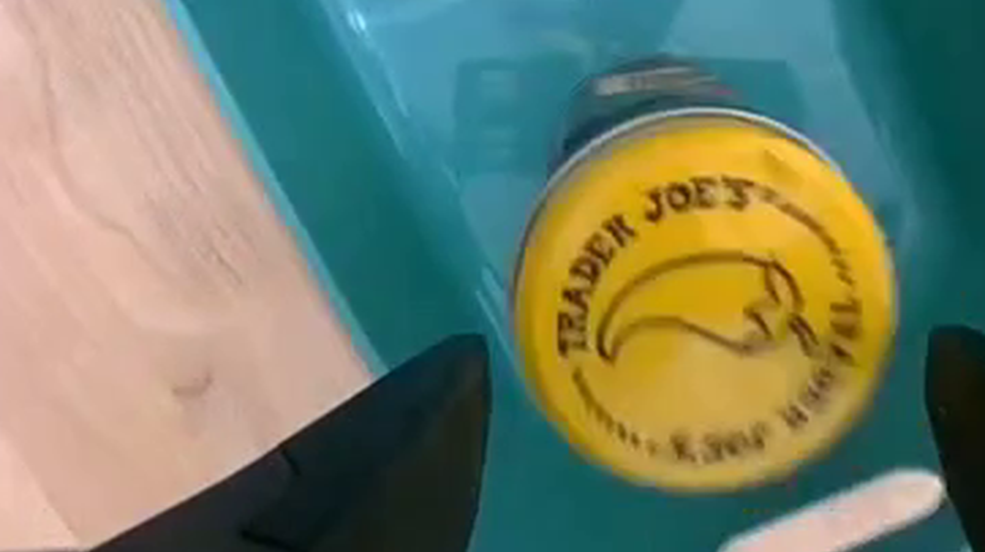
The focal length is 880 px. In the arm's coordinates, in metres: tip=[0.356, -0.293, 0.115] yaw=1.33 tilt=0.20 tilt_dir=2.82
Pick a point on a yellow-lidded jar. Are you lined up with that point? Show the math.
Yellow-lidded jar: pixel (700, 324)
Where the gripper would land: (703, 368)
Error right in the image: about 0.000 m
Error up in the image: about 0.006 m
Image right, in the arm's axes = (cos(yaw), sin(yaw)) = (cos(1.33), sin(1.33)) = (0.238, 0.971)
Image up, in the arm's axes = (-sin(yaw), cos(yaw)) = (-0.971, 0.238)
Move = error right * image right + error up * image up = 0.000 * (0.238, 0.971) + 0.006 * (-0.971, 0.238) = (-0.006, 0.001) m
New position = tip + move = (0.356, -0.293) + (-0.006, 0.001) = (0.350, -0.292) m
Length of the move = sqrt((-0.006)^2 + 0.001^2) = 0.006 m
Lined up (within 0.02 m)? 0.006 < 0.02, so yes
